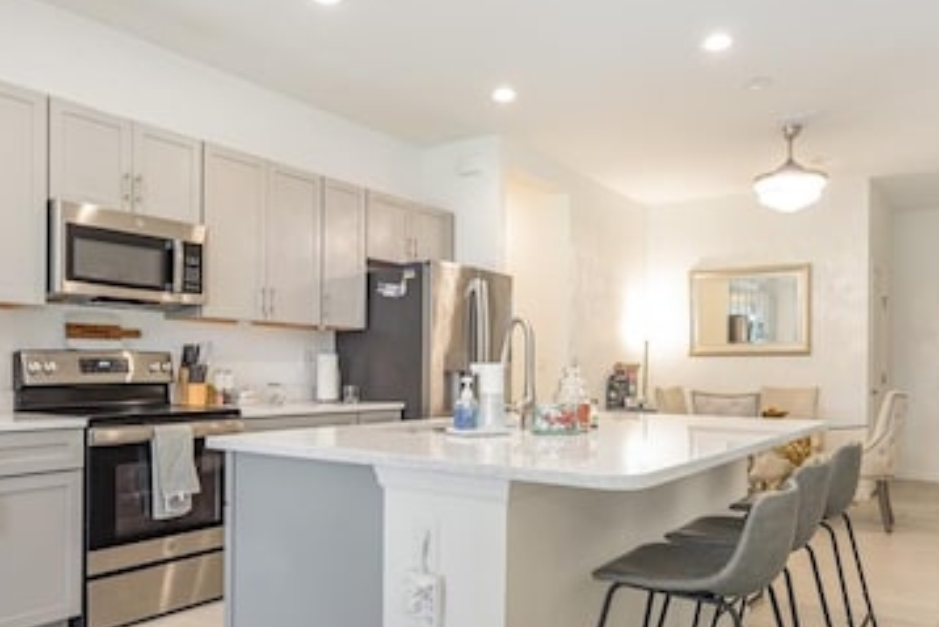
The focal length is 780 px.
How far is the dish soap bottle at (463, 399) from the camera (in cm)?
240.4
